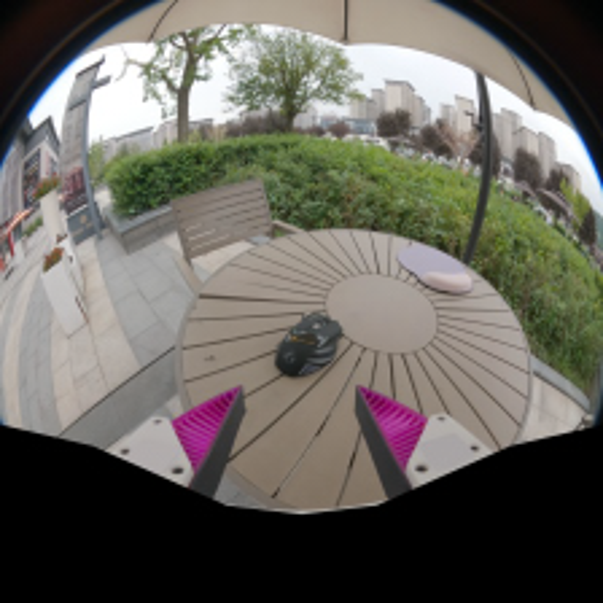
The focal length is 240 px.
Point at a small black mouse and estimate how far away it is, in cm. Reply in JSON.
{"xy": [310, 343], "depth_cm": 35.0}
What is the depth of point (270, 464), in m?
0.235
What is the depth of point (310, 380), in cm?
33.6
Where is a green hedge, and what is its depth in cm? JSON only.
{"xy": [429, 205], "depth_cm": 151.8}
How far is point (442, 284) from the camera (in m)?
0.505
